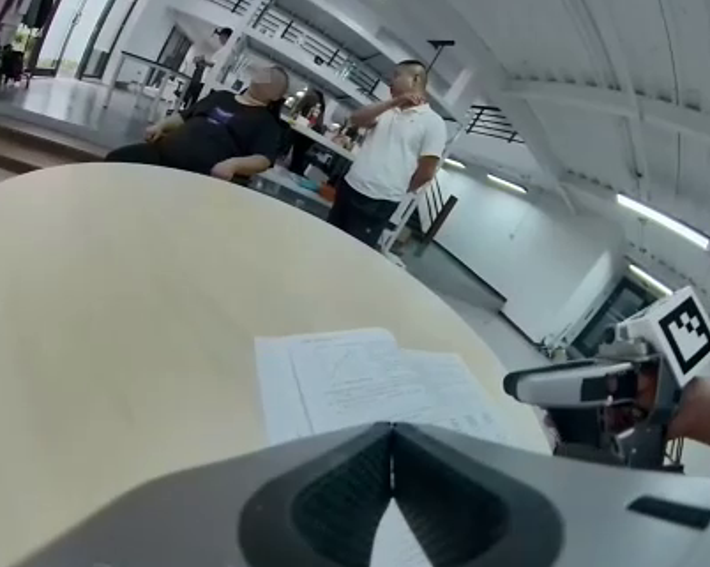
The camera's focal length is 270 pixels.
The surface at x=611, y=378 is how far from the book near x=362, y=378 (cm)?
25.4 centimetres

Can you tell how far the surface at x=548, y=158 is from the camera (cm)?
318.1 centimetres

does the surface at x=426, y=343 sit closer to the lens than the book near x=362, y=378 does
No

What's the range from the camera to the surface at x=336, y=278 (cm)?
52.8 centimetres

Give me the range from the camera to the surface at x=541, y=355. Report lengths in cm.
413.6 centimetres

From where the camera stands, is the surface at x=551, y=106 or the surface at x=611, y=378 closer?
The surface at x=611, y=378

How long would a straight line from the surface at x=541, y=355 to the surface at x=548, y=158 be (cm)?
349.9 centimetres

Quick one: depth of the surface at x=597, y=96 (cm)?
148.4 centimetres

